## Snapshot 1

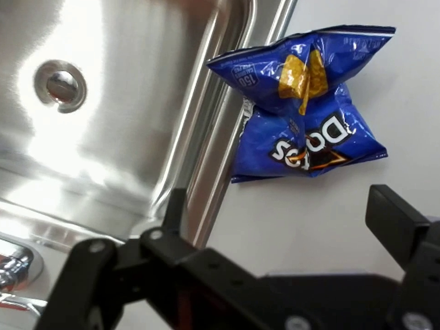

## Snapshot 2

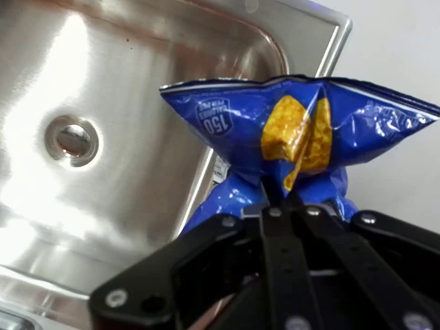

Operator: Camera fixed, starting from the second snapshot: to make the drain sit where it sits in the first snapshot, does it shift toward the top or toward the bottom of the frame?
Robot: toward the top
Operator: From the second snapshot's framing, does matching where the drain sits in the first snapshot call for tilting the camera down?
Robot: yes
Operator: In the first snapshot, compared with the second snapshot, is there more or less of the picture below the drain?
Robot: more
